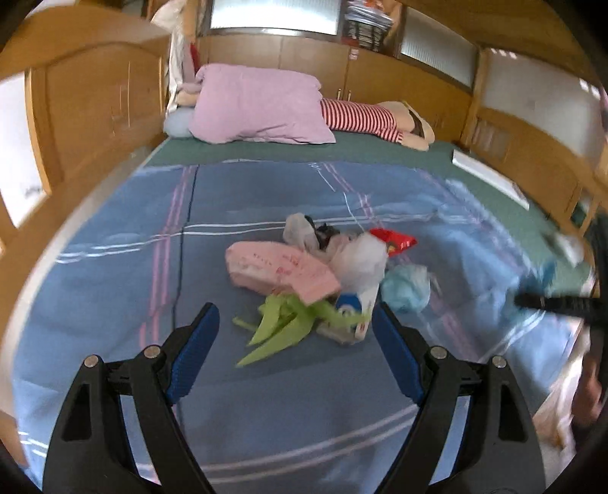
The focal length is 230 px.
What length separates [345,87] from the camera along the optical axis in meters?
1.099

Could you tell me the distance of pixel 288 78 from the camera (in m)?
0.772

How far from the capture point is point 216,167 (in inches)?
20.35

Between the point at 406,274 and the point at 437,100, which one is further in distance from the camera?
the point at 437,100

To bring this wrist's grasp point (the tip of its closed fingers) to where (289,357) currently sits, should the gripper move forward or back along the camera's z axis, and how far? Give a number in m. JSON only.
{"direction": "forward", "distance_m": 0.080}

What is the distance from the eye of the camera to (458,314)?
0.260m

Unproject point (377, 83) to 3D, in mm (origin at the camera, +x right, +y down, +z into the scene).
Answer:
(495, -964, 1088)

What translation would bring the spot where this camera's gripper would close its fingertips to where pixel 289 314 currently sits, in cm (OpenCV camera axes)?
(-0.5, 3.2, 8.6)

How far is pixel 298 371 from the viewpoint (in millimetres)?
200

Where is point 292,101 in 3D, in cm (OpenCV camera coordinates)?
(-1.0, -51.0, 72.4)

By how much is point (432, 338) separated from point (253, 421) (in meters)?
0.221

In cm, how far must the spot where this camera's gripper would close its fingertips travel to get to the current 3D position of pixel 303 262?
10.1

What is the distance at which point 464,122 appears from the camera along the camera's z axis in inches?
50.15

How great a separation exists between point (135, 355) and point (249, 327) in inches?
5.12

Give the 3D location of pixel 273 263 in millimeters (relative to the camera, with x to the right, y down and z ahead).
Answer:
(-23, 20, 247)

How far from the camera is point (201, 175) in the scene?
47.6cm

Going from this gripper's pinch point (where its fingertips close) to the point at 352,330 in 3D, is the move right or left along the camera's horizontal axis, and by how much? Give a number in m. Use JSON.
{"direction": "right", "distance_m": 0.059}

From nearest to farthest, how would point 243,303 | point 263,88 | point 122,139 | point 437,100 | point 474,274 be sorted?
point 243,303
point 474,274
point 122,139
point 263,88
point 437,100

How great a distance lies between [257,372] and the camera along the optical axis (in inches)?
7.63

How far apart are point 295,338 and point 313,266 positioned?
7.4 centimetres

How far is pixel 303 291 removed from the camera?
0.199 m

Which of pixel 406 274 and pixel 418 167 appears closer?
pixel 406 274

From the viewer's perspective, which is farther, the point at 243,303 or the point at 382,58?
the point at 382,58

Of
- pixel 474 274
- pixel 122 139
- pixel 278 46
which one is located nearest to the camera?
pixel 474 274

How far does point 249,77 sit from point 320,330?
0.890 metres

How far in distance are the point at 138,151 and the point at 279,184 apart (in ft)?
1.555
